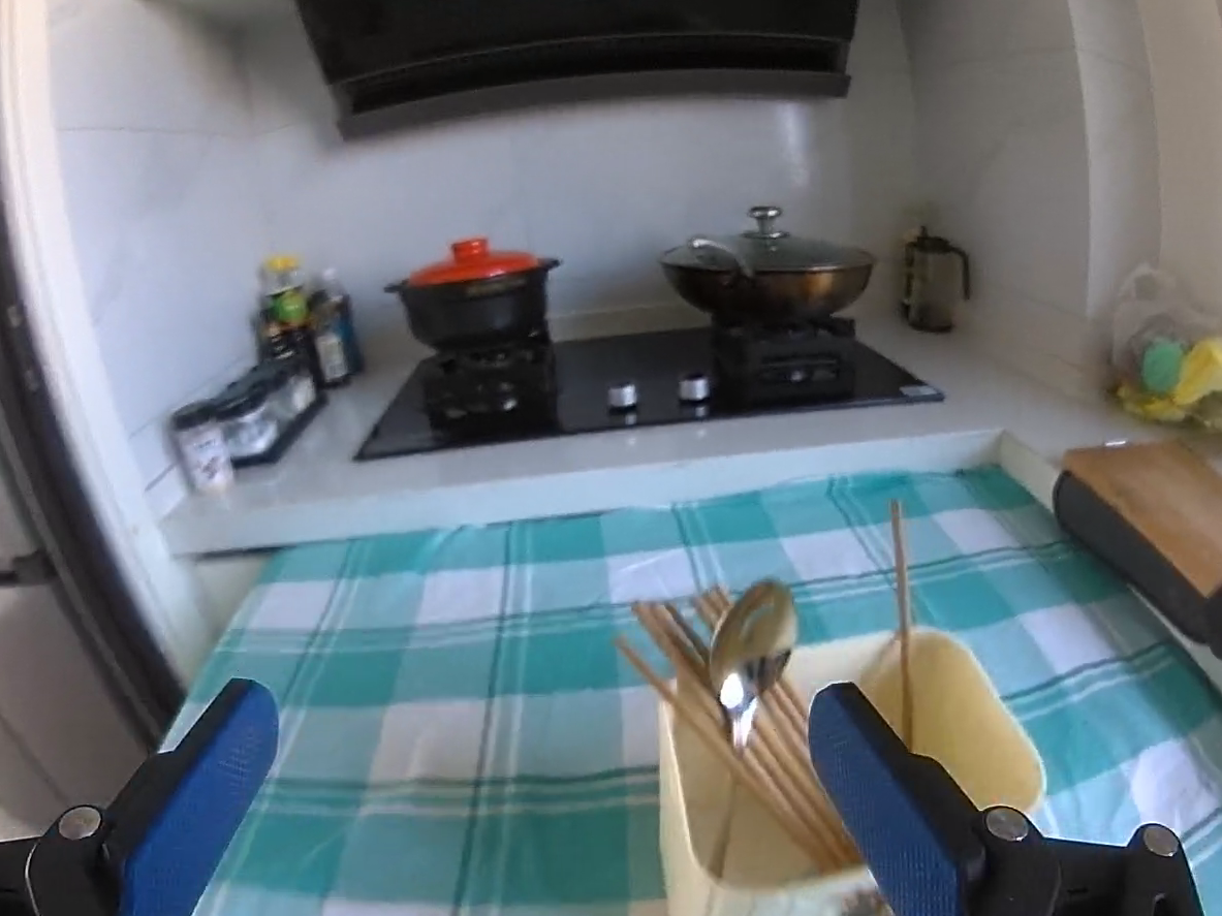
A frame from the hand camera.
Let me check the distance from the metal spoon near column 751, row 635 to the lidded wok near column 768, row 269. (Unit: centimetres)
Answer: It comes to 59.6 cm.
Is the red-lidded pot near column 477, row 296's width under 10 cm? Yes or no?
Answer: no
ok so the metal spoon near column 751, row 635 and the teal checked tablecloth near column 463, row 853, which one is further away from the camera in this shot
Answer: The teal checked tablecloth.
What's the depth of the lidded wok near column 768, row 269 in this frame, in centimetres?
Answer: Somewhere near 70.7 cm.
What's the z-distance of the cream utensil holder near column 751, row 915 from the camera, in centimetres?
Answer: Maybe 18.9 cm.
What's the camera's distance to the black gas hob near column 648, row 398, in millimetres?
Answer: It's about 789 mm away.
